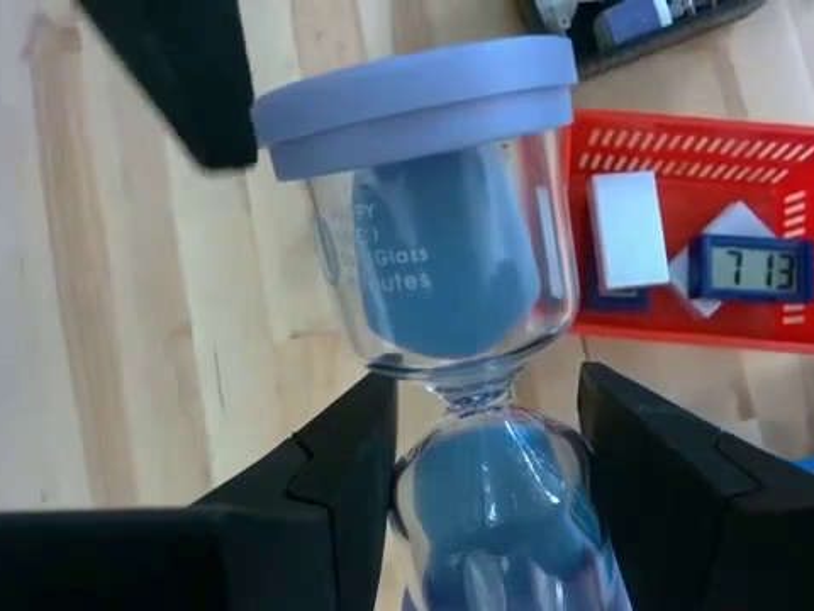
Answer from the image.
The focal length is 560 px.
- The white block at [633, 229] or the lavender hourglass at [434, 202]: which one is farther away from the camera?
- Probably the white block.
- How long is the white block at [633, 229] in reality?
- That's around 6.2 cm.
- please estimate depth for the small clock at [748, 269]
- It's 29.2 cm away.
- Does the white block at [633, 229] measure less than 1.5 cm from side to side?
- nope
